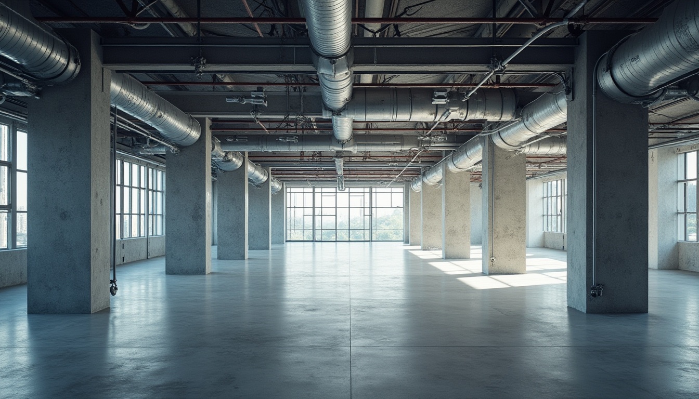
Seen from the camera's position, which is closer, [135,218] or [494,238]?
[494,238]

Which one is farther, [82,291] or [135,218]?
[135,218]

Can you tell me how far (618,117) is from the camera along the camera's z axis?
8.75 metres

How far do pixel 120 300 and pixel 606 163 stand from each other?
9479mm

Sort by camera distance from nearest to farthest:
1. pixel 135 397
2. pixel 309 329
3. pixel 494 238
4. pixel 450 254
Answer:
pixel 135 397
pixel 309 329
pixel 494 238
pixel 450 254

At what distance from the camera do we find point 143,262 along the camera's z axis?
67.5 feet

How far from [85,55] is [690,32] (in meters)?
9.01

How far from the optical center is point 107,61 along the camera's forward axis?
906 centimetres

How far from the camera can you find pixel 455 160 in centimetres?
1870

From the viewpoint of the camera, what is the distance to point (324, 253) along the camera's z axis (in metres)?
24.8

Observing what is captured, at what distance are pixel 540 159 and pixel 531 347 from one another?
1939 centimetres

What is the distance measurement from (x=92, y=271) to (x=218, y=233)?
12277 mm

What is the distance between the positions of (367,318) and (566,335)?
295 centimetres

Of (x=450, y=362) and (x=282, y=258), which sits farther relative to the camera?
(x=282, y=258)

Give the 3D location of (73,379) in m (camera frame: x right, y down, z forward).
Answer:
(-2.74, 1.79, 5.08)

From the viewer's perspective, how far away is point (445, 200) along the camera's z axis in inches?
844

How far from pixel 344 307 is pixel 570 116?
5497 millimetres

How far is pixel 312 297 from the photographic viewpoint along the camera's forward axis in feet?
34.5

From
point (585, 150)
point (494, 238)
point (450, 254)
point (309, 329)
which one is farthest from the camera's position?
point (450, 254)

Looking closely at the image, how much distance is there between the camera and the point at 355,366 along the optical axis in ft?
18.2

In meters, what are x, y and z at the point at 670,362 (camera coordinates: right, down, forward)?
(3.60, 1.83, 5.73)

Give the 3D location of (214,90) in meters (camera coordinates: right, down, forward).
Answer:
(-3.47, -2.80, 13.16)

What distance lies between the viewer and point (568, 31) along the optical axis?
30.0 feet
